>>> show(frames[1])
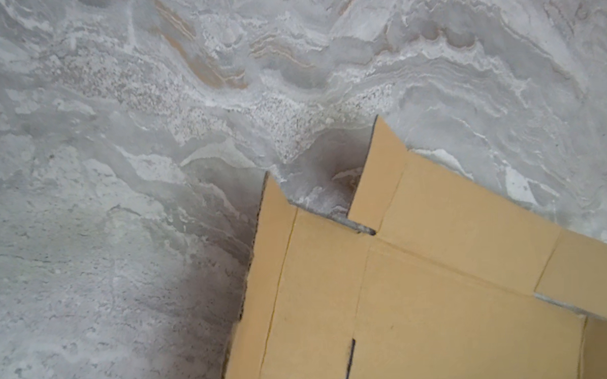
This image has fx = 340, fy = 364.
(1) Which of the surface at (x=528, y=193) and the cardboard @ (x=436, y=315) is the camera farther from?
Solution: The surface at (x=528, y=193)
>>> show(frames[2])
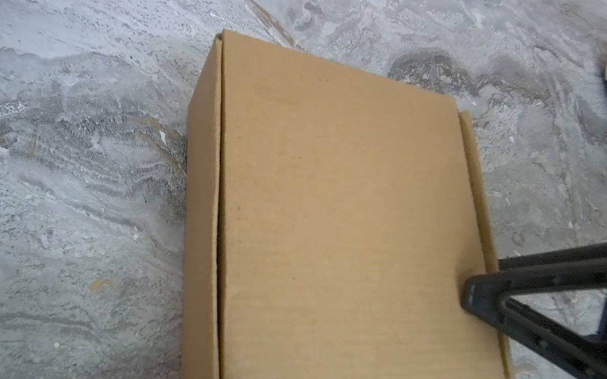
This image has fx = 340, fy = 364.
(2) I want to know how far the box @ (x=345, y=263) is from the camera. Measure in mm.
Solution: About 152mm
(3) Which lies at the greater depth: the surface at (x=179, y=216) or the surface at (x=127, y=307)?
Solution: The surface at (x=179, y=216)
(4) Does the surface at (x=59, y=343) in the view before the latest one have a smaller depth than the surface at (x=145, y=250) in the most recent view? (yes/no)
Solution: Yes
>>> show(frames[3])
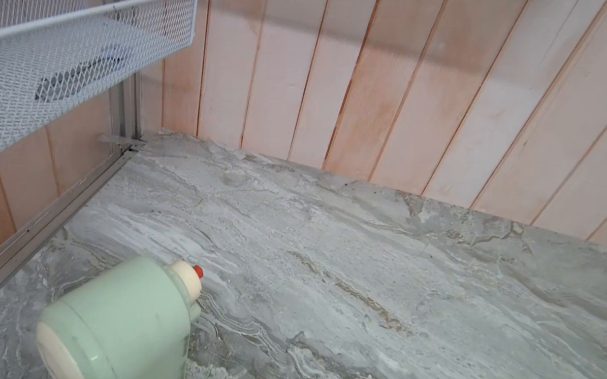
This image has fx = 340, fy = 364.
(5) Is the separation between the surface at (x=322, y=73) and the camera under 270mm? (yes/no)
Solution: No
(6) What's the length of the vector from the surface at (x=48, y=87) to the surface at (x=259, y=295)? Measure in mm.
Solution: About 210mm
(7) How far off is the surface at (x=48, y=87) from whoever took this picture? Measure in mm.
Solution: About 191mm
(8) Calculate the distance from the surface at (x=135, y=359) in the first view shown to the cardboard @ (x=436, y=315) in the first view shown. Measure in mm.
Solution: About 177mm
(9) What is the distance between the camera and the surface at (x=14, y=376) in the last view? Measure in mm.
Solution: About 170mm
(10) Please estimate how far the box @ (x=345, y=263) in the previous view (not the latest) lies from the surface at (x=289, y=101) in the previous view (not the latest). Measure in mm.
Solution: About 73mm
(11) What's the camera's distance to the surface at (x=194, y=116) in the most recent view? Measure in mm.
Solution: About 487mm
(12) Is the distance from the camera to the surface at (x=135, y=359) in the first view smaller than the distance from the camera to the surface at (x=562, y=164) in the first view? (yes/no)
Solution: Yes
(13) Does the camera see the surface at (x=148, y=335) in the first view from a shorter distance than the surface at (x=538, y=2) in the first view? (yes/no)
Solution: Yes
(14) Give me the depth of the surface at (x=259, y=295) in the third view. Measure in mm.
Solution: About 286mm
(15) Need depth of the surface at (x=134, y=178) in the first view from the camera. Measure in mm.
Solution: About 144mm
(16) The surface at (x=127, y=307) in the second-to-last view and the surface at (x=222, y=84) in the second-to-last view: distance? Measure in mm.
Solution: About 104mm
